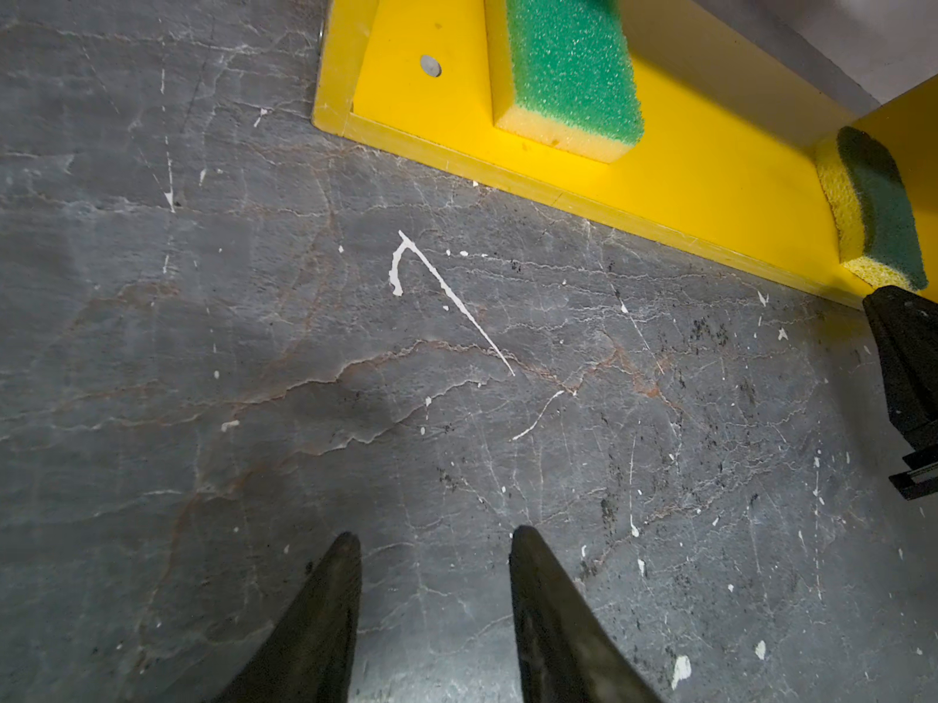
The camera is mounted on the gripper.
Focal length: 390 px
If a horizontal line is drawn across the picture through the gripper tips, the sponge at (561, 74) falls above it.
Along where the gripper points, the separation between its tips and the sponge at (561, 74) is 5 in.
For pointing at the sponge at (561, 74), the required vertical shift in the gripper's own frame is up.
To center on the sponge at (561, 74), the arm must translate right.
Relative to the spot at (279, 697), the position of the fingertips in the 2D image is higher.
